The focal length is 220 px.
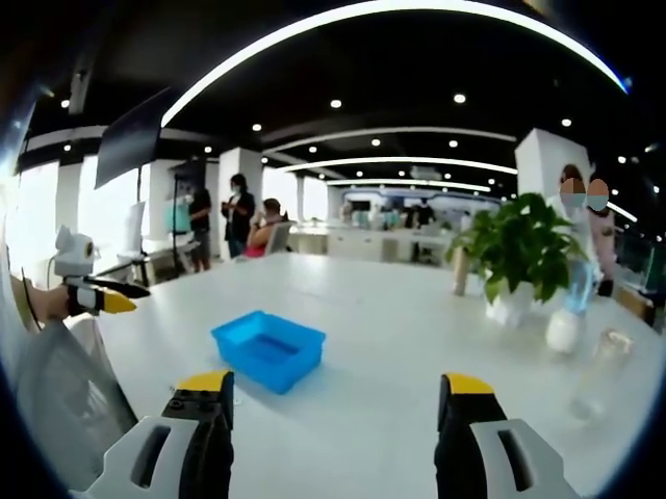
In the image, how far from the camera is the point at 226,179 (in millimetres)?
3711

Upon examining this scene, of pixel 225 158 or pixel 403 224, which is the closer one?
pixel 225 158

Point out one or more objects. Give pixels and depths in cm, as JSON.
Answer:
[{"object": "container", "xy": [267, 348], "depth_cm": 38.1}, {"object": "plant", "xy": [515, 251], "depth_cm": 35.9}]

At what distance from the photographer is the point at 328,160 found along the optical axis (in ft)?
15.87

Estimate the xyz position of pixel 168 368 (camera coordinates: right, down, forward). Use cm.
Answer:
(-29.5, 17.9, 27.4)

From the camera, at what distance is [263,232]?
1.77 m

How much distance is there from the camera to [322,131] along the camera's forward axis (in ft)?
11.16

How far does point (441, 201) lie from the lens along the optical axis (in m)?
4.65

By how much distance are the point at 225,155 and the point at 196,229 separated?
252.8 centimetres

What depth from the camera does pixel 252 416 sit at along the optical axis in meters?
0.22

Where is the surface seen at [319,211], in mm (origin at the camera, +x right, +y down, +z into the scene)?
(-387, -1365, 5308)

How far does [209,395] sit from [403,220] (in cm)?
527.3

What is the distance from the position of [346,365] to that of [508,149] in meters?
4.69

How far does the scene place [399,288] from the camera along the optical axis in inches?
29.93

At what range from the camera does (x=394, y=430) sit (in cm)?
21.0

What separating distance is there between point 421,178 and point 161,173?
580.4 centimetres

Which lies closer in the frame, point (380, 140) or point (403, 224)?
point (380, 140)

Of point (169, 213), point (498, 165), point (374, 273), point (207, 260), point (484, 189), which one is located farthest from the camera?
point (484, 189)
